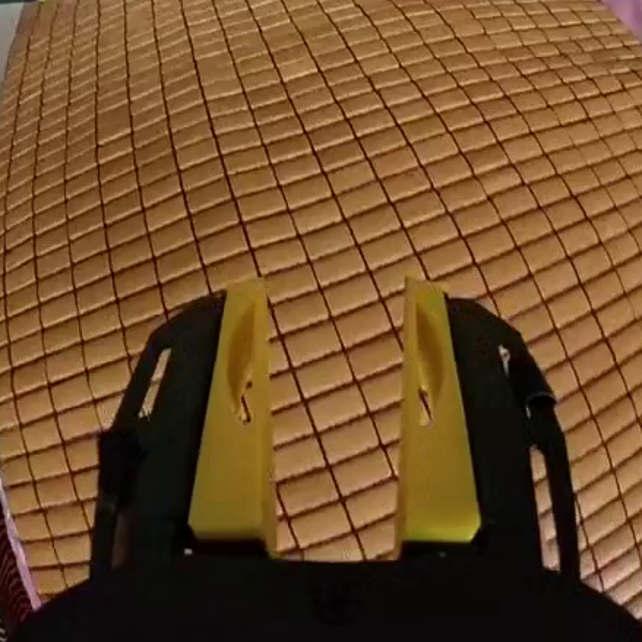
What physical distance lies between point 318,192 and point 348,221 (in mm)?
39

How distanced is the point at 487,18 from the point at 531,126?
7.00 inches

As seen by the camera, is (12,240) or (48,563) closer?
(48,563)

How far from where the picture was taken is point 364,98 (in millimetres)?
364

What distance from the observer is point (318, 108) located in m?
0.365

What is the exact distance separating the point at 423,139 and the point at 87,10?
52.5 centimetres

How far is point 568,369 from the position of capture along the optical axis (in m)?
0.297

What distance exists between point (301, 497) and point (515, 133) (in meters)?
0.377

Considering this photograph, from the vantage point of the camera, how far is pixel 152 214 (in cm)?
34.7

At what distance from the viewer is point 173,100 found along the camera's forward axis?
0.376 m

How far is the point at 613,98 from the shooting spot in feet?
1.162

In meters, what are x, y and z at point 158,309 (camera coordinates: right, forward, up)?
(-0.135, 0.326, 0.008)

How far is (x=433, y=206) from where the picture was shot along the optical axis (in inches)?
13.11

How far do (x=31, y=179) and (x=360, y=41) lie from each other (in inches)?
15.56

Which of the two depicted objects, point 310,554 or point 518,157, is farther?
point 518,157

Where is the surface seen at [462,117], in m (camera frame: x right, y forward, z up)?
(0.138, 0.352, 0.196)

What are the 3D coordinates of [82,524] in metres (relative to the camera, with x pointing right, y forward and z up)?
(-0.196, 0.286, -0.171)

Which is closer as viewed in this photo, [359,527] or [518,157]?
[359,527]

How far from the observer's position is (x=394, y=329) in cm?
31.5

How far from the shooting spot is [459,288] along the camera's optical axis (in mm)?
317

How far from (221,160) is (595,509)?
1.468 ft
